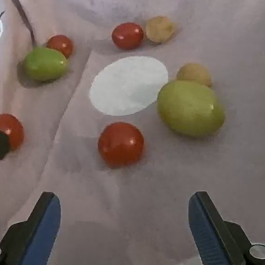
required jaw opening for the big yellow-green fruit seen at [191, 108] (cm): 4.4
